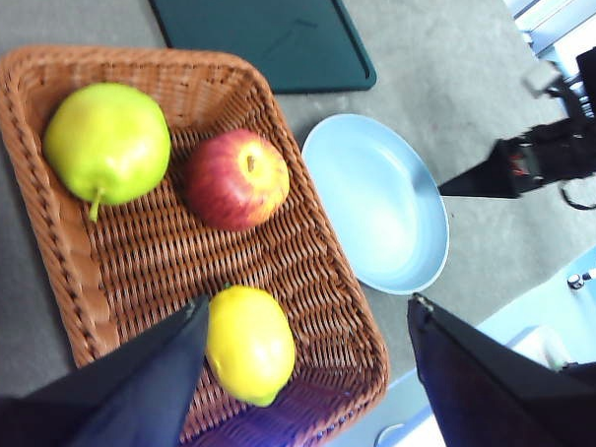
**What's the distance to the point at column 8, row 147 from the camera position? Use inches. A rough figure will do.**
about 10 in

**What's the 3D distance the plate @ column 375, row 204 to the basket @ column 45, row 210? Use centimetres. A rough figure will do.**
about 33 cm

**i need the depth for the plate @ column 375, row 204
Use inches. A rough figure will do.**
about 19 in

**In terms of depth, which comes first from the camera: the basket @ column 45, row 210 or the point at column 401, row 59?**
the basket @ column 45, row 210

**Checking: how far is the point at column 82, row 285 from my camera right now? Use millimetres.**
about 246 mm

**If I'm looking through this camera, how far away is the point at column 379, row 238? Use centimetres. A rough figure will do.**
about 47 cm

